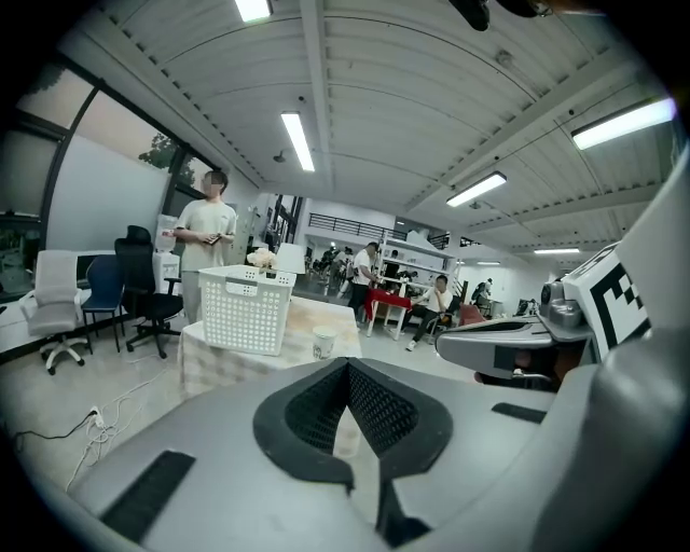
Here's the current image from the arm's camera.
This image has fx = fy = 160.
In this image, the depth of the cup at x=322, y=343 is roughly 1.4 feet.
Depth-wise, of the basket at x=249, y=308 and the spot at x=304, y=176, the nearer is the basket at x=249, y=308.
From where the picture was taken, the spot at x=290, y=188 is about 12.0 feet away.
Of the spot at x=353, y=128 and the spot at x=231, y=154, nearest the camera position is the spot at x=353, y=128.
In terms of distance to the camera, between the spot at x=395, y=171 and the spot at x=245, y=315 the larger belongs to the spot at x=395, y=171.
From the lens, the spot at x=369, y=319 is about 8.5 feet away.
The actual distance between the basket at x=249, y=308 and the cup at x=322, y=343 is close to 0.7 feet.
